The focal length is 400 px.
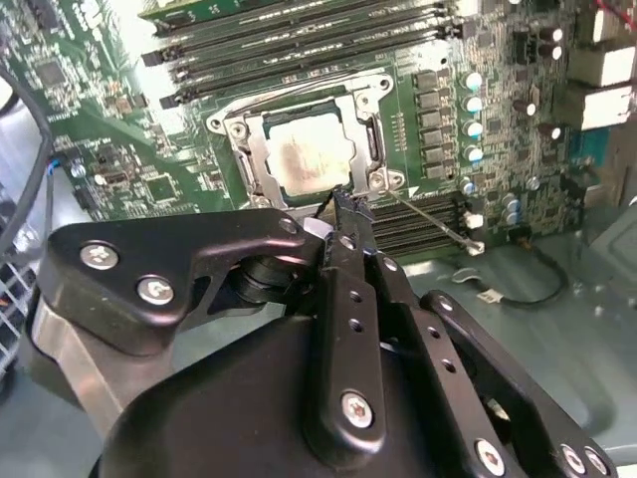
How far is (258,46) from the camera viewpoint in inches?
7.74

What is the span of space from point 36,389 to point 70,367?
235 mm

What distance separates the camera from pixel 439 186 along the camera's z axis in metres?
0.240

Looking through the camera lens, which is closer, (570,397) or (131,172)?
(570,397)

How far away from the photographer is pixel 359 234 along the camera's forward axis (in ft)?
0.456

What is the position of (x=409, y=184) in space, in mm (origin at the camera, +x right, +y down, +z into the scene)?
(56, -32, 239)

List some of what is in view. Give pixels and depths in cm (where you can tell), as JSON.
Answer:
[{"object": "thin silver wire lever", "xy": [427, 219]}, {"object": "thin silver metal cpu cover", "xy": [253, 158], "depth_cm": 22.3}]

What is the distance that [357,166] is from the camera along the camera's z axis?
0.224 meters

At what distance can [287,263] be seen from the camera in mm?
111

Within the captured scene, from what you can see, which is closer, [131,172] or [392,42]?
[392,42]

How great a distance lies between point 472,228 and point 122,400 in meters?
0.218

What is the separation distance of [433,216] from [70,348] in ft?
0.712

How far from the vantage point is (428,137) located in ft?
0.719

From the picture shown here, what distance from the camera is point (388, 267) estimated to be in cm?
12.6

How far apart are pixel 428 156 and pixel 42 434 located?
0.262 m

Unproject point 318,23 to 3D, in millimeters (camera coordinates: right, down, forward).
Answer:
(1, -105, 192)

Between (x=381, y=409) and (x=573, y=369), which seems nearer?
(x=381, y=409)

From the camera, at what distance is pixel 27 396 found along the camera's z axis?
243 mm
